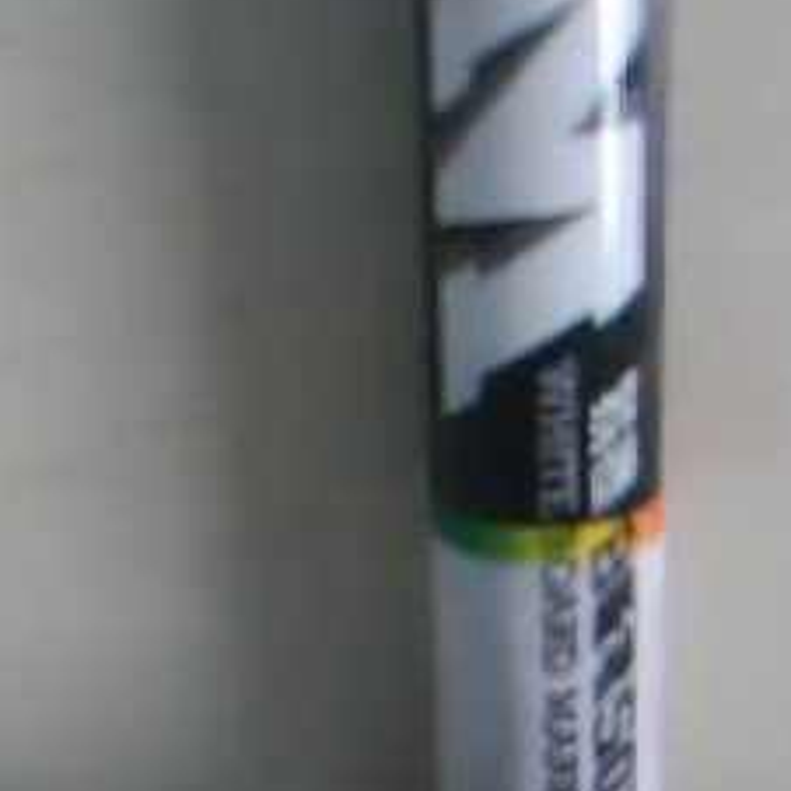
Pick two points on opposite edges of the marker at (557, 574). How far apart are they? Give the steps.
Actual size ≈ 1.3 cm
Edges: (435, 574), (663, 574)
Apparent size = 663 − 435 = 228 px
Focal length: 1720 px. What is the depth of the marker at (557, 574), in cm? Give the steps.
Depth = focal length × actual size / apparent size = 1720 × 1.3 / 228 = 9.8 cm
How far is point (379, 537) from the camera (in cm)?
11.6
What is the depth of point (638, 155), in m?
0.09
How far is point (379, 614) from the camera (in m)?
0.12
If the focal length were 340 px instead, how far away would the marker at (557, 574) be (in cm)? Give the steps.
Depth = focal length × actual size / apparent size = 340 × 1.3 / 228 = 1.9 cm
